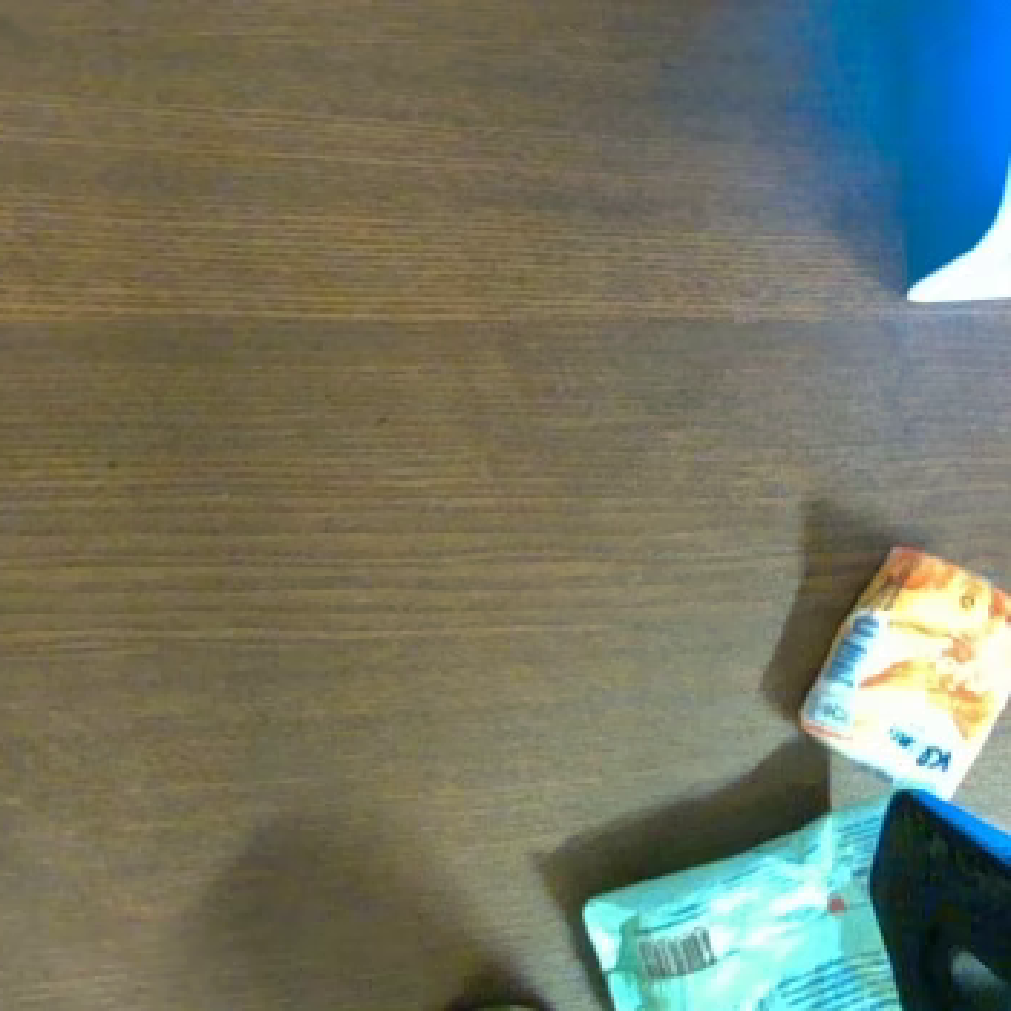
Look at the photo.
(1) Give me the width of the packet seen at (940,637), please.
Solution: Around 0.060 metres
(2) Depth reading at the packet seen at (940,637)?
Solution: Around 0.317 metres
